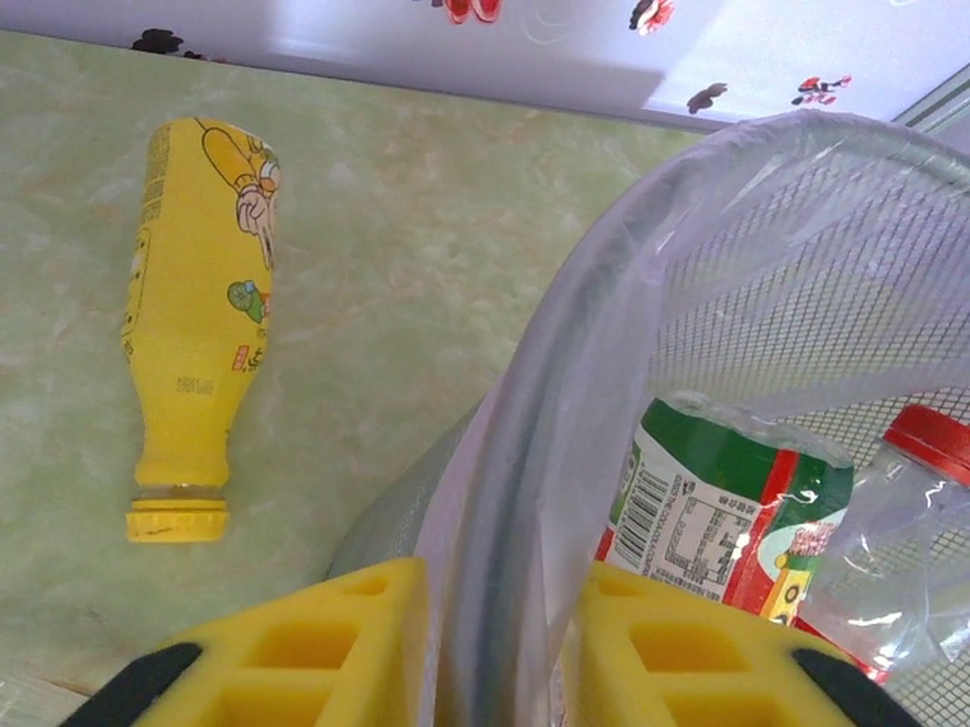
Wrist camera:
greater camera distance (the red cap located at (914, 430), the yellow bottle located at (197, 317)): The yellow bottle.
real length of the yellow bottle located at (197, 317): 0.205 m.
